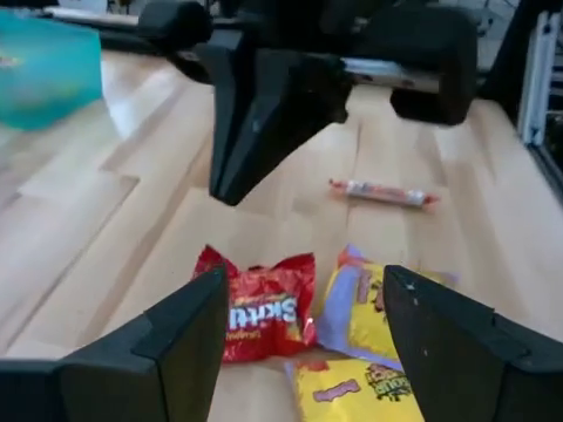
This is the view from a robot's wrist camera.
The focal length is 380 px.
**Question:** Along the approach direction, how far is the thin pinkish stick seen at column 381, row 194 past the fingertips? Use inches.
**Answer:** Around 8.0 in forward.

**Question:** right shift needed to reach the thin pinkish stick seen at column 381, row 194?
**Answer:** Yes.

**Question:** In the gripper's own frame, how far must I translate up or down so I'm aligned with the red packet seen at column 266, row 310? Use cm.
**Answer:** The up/down offset of the red packet seen at column 266, row 310 from the tool axis, in the tool frame, is 6.5 cm down.

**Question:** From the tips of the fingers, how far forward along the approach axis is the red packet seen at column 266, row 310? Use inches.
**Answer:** 3.2 in or so.

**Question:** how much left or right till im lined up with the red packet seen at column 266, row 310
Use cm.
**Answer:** 1.4 cm to the left.

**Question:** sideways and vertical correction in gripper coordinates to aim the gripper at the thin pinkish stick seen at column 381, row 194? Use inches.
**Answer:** It's 3.1 in to the right and 1.4 in down in the gripper's frame.

